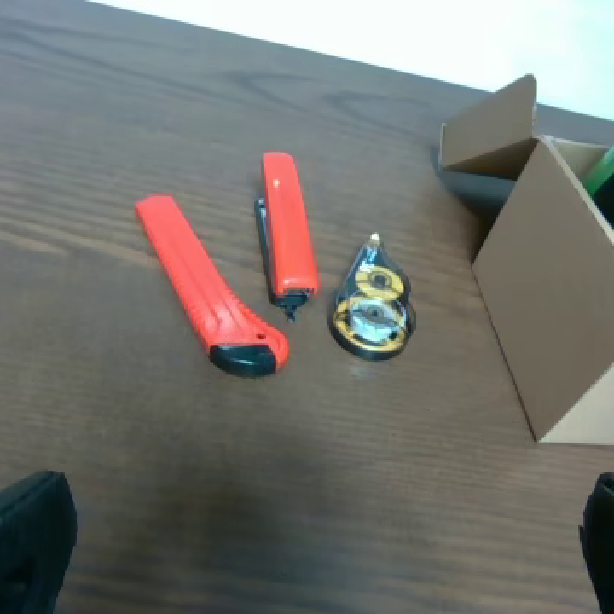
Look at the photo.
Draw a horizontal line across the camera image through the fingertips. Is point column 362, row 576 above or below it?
Below.

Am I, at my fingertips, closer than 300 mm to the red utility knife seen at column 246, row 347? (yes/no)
Yes.

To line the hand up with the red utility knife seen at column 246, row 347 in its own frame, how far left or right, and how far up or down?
Left by 37 mm, down by 61 mm.

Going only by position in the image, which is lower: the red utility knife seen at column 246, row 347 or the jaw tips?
The jaw tips.

